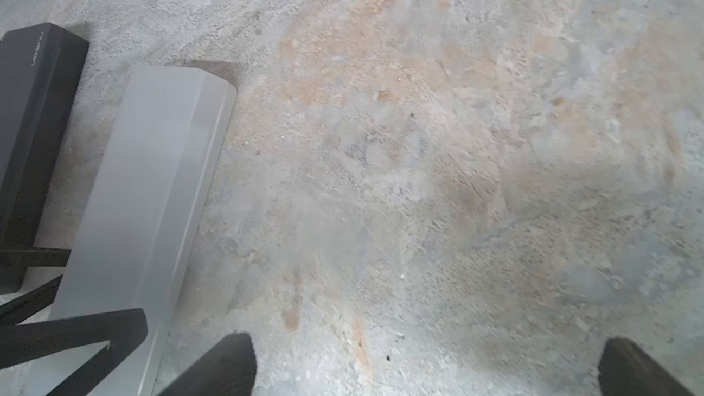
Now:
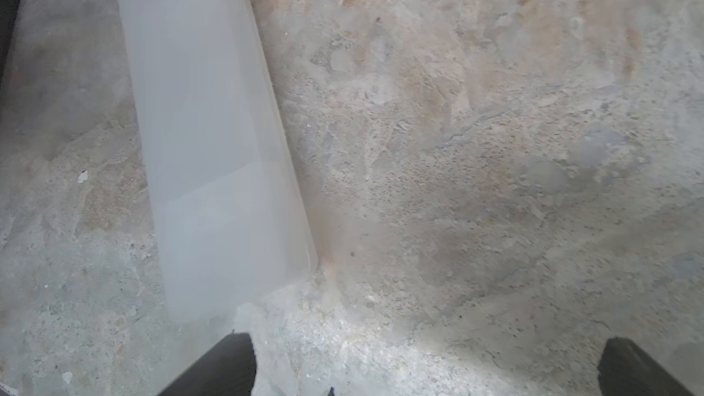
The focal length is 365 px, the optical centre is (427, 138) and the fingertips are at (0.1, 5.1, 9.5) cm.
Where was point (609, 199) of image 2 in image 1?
[658, 314]
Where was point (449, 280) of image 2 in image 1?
[490, 394]
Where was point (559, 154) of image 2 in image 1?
[602, 262]
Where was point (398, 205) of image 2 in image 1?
[435, 308]
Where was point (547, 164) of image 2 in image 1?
[589, 272]
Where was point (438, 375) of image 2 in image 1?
out of view
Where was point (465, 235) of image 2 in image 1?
[505, 344]
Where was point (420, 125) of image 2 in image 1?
[456, 224]
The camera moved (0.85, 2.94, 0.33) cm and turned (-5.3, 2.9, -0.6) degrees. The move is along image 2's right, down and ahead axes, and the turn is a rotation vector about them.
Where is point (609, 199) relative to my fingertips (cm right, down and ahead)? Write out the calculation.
In image 1: (658, 314)
Lens distortion: small, but non-square pixels can throw off triangulation
Estimated depth ≈ 15.4 cm
Right of the camera ≈ 7.7 cm
Down from the camera ≈ 2.4 cm
Offset = (right, down, depth) - fingertips = (7.7, 2.4, 15.4) - (0.1, 5.1, 9.5) = (7.6, -2.7, 5.9) cm
Would closing now pinch that exact spot? no
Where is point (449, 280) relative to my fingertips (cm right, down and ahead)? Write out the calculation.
In image 1: (490, 394)
Lens distortion: small, but non-square pixels can throw off triangulation
Estimated depth ≈ 16.6 cm
Right of the camera ≈ 1.0 cm
Down from the camera ≈ 6.0 cm
Offset = (right, down, depth) - fingertips = (1.0, 6.0, 16.6) - (0.1, 5.1, 9.5) = (0.9, 0.9, 7.1) cm
Would closing now pinch that exact spot? no
